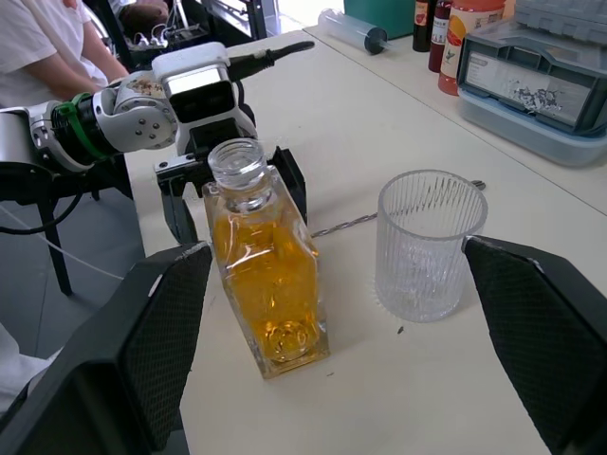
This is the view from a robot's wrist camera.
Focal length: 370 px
Input: Is point column 179, row 163 located more distant from the camera compared to the person @ column 47, row 48? Answer in JSON.
Output: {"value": false}
Input: Tell me the distance from the viewpoint to point column 60, row 77. Measure in metres. Answer in JSON.
Output: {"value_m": 0.882}
Input: how far the person @ column 47, row 48 from point column 179, row 163
Measure in metres. Answer in JSON.
Output: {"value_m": 0.866}
Input: distance from camera to point column 345, row 194? Measure in metres. Answer in JSON.
Output: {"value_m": 0.387}
Input: Which is further into the scene, point column 512, row 34 or point column 242, row 175? Answer in JSON.
Output: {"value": "point column 512, row 34"}
Input: Kindly provide the distance between point column 242, row 175 and point column 60, row 77. Measure in metres. Answer in JSON.
Output: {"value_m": 0.956}
